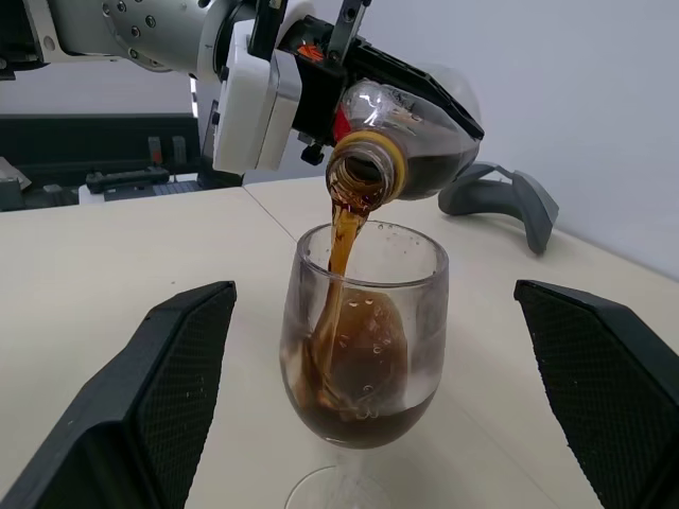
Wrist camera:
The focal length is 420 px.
point-to-point distance the surface at (x=116, y=361)–the dark drink at pixel (x=342, y=248):
5 inches
which nearer the surface at (x=372, y=84) vs the surface at (x=116, y=361):
the surface at (x=116, y=361)
est. distance the surface at (x=432, y=356) to the surface at (x=314, y=320):
2 inches
the surface at (x=279, y=55) distance from the surface at (x=372, y=84):
2 inches
the dark drink at pixel (x=342, y=248) distance to camera:
7 inches
point-to-point distance the surface at (x=330, y=378)–the surface at (x=434, y=185):
4 inches
